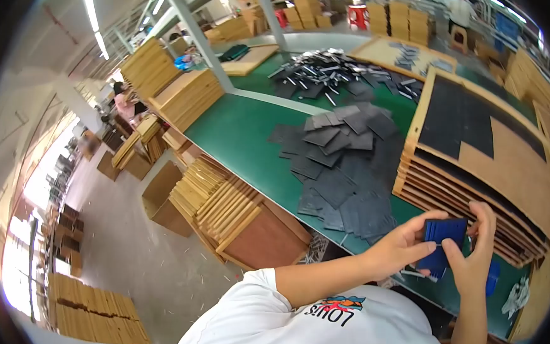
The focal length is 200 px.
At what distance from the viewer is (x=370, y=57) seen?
664mm

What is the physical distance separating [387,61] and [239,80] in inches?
28.04

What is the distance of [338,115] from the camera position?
1.774ft

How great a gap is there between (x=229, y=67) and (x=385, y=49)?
0.894 meters

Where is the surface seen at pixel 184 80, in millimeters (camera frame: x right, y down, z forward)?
(-466, -472, 845)

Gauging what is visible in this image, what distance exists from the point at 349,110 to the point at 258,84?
1.486 ft

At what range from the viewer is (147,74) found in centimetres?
85.3

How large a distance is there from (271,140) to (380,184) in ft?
1.138

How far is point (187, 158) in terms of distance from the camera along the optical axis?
1520mm

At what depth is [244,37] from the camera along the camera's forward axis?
85.07 inches

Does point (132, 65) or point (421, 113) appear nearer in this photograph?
point (421, 113)

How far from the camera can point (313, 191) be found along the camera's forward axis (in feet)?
1.484

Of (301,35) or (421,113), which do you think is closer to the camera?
(421,113)

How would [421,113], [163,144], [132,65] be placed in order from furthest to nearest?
[163,144] > [132,65] > [421,113]

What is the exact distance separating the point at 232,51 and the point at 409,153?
131.5cm

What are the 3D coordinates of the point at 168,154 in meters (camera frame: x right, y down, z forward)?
(-1.252, -0.214, 2.048)

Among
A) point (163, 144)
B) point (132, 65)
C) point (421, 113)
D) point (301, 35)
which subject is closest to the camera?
point (421, 113)

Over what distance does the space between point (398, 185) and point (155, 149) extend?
242.3 centimetres

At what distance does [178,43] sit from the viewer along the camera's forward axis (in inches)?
69.44

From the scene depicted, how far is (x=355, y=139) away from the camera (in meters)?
0.469

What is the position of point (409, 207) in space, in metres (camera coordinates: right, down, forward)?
(0.296, 0.076, 0.349)

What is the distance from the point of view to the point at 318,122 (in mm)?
546

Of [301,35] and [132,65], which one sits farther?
[301,35]
